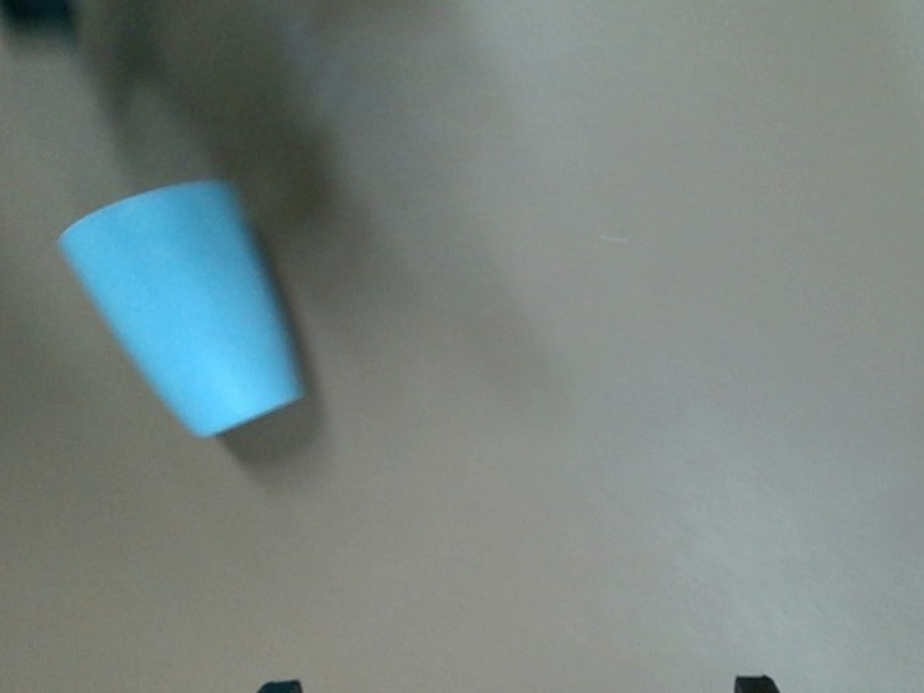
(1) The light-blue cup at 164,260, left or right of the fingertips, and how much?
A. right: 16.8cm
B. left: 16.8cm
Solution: B
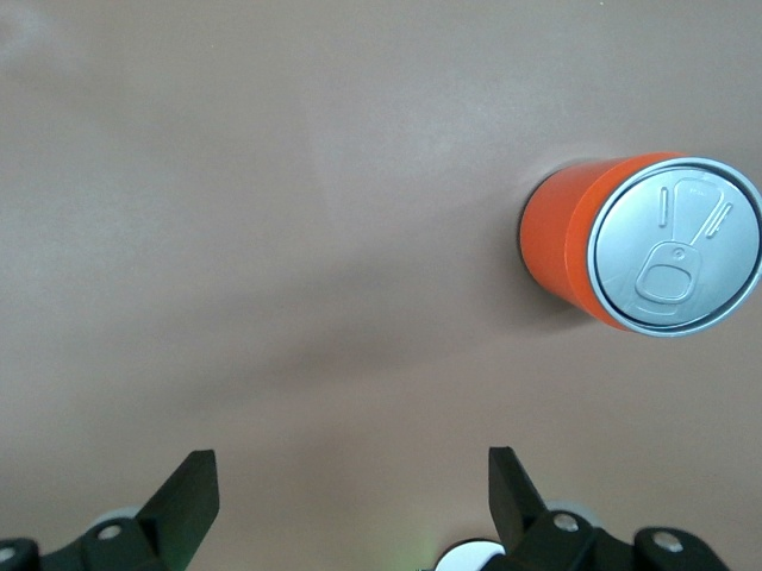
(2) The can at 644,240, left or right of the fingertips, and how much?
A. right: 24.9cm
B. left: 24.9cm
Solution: A
